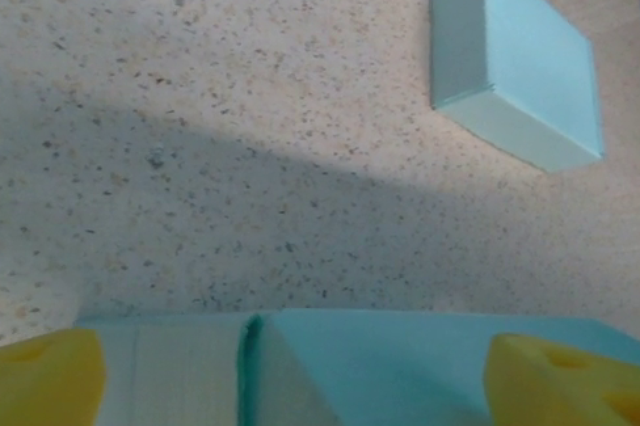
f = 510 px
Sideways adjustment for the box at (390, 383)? I'd say 19 millimeters right.
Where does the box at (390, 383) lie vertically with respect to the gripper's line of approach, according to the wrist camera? Go 6 millimeters down.
